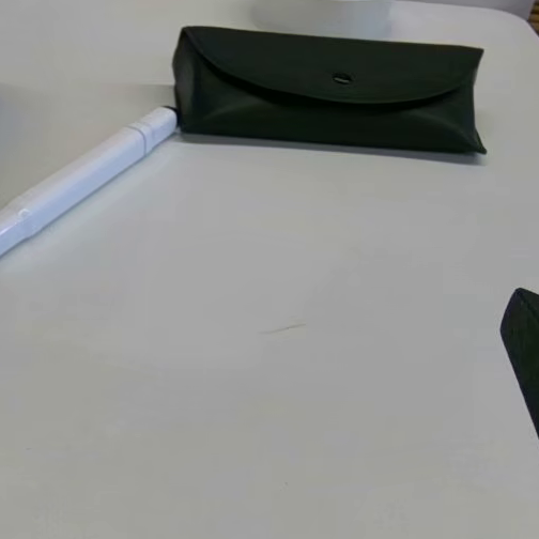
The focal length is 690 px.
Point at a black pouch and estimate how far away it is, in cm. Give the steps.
Position in the image: (266, 83)
Edges: (175, 78), (472, 101)
Size in the image = √((472 - 175)² + (101 - 78)²) = 298 px
Real size ≈ 17.7 cm
Depth = focal length · real size / size in the image = 690 · 17.7 / 298 = 41.0 cm
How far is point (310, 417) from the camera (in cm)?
27.5
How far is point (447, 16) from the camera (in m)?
0.57
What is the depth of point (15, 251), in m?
0.33
